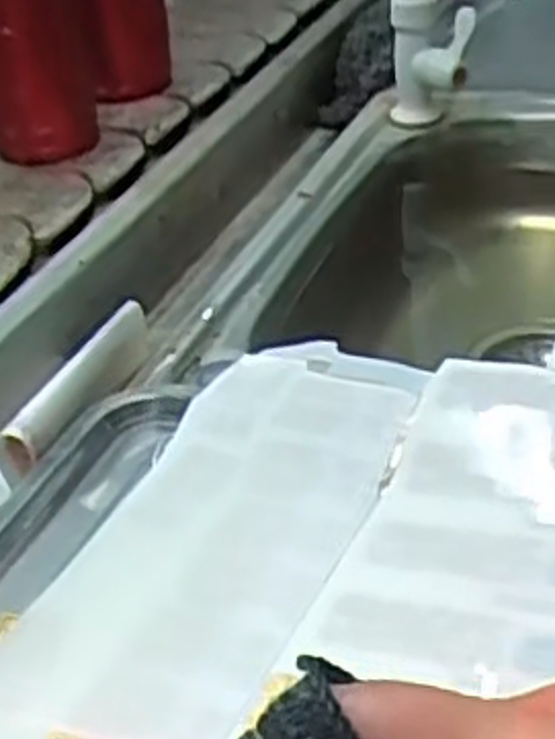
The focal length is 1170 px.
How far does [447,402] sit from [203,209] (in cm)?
33.8

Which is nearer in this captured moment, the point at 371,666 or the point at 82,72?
the point at 371,666

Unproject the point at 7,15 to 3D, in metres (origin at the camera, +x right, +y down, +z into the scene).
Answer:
(-0.176, -0.230, 0.817)

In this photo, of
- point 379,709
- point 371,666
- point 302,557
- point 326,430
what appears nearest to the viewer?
point 379,709

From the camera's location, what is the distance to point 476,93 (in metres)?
0.957

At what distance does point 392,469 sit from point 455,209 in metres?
0.475

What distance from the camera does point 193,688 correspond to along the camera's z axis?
0.440 metres

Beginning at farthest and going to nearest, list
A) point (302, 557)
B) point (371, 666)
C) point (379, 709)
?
point (302, 557), point (371, 666), point (379, 709)

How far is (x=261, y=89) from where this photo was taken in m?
0.937

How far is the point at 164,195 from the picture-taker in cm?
78.8

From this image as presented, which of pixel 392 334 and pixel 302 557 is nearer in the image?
pixel 302 557

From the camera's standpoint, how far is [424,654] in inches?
16.99

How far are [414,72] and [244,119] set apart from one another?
0.460 feet

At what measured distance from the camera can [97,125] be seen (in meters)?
0.938

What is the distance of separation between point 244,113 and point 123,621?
20.59 inches

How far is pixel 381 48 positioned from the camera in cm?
104.2

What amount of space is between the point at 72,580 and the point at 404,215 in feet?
1.778

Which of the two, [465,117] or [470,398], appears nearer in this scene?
[470,398]

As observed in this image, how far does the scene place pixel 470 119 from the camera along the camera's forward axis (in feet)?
3.187

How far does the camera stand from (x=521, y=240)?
87.3 cm

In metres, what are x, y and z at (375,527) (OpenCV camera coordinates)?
(0.042, 0.068, 0.502)

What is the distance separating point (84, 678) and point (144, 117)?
0.572 meters

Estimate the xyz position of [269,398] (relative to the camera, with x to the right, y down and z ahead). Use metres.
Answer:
(-0.004, 0.015, 0.585)
